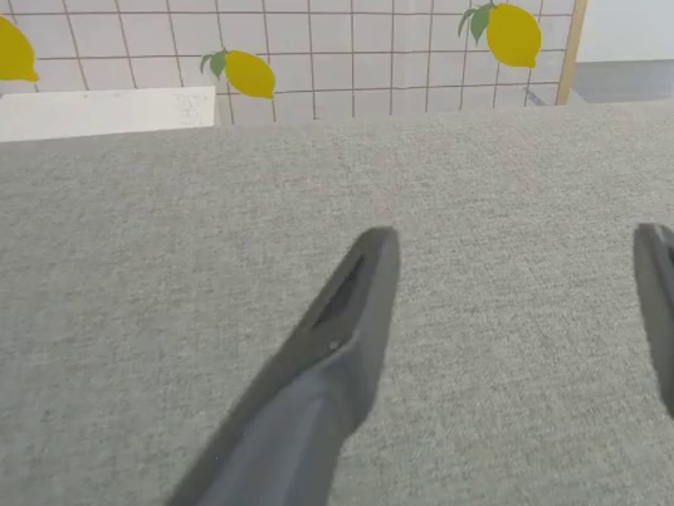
For my depth test, please say which of point (x=672, y=458) and point (x=259, y=163) is the farther object.
(A) point (x=672, y=458)
(B) point (x=259, y=163)
(B) point (x=259, y=163)

For my depth test, please say which of point (x=1, y=178) and point (x=94, y=283) is the farther object.
(A) point (x=1, y=178)
(B) point (x=94, y=283)
(A) point (x=1, y=178)

For my depth test, please say which of point (x=668, y=130) and point (x=561, y=389) is the farther object.
(A) point (x=668, y=130)
(B) point (x=561, y=389)
(A) point (x=668, y=130)

How far is point (x=561, y=389) located from point (x=94, y=283)?
(A) 14.5 centimeters
(B) 28.8 centimeters
(A) 14.5 centimeters

Looking at this photo, what's the depth of point (x=508, y=418)?
(A) 10.7 centimeters
(B) 16.0 centimeters
(B) 16.0 centimeters

Between point (x=259, y=163) and point (x=672, y=458), how far is it?
(A) 19.2 centimeters
(B) 29.0 centimeters
(A) 19.2 centimeters

